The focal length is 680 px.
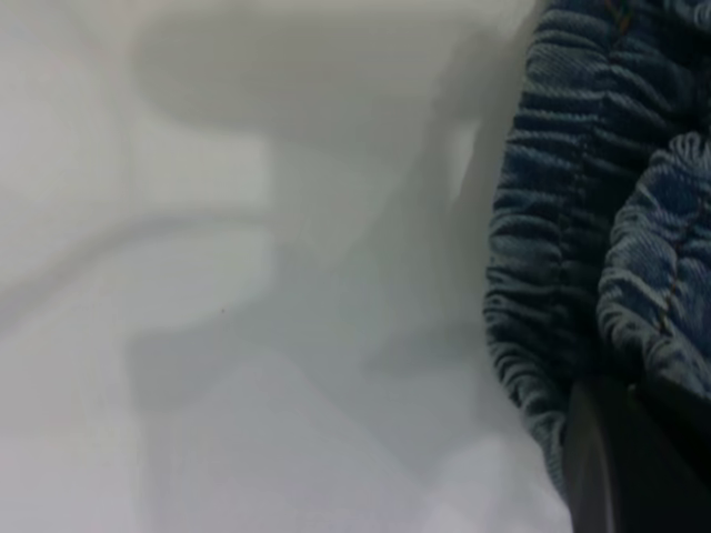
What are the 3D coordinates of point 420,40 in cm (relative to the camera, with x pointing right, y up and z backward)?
(2.3, 9.2, -26.9)

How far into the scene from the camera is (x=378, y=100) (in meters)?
0.267

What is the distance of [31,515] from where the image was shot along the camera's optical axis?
0.263m

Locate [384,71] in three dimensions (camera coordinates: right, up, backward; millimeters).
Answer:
(9, 80, -268)

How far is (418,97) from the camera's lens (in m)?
0.269

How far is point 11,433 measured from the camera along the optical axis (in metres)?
0.260

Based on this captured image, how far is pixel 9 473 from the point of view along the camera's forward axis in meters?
0.261

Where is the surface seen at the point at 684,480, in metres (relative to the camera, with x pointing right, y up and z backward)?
(0.045, -0.029, -0.097)

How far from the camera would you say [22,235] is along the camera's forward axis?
10.09 inches

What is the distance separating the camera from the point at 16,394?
0.259 m

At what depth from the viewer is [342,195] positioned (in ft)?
0.877

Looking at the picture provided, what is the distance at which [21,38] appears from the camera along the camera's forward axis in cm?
25.3
